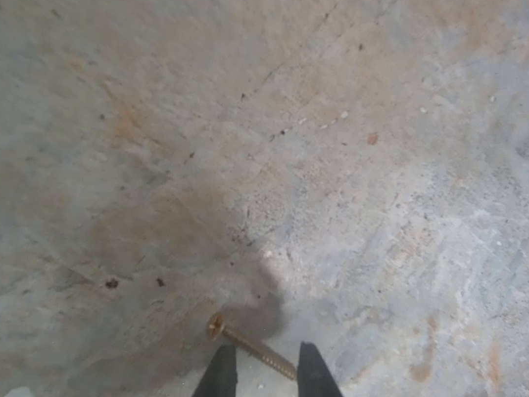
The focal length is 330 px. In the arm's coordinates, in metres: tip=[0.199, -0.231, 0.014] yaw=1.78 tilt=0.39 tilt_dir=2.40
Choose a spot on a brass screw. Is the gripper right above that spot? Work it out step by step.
Brass screw: pixel (255, 351)
Where the gripper would land: (253, 337)
Offset right in the image ≈ 0.001 m
Offset up in the image ≈ -0.005 m
Image right, in the arm's axes = (cos(yaw), sin(yaw)) = (cos(1.78), sin(1.78)) = (-0.208, 0.978)
Image up, in the arm's axes = (-sin(yaw), cos(yaw)) = (-0.978, -0.208)
Move = offset right * image right + offset up * image up = 0.001 * (-0.208, 0.978) + (-0.005) * (-0.978, -0.208) = (0.005, 0.002) m
New position = tip + move = (0.199, -0.231) + (0.005, 0.002) = (0.204, -0.229) m
Length of the move = sqrt(0.005^2 + 0.002^2) = 0.005 m
Lined up (within 0.02 m)? 0.005 < 0.02, so yes
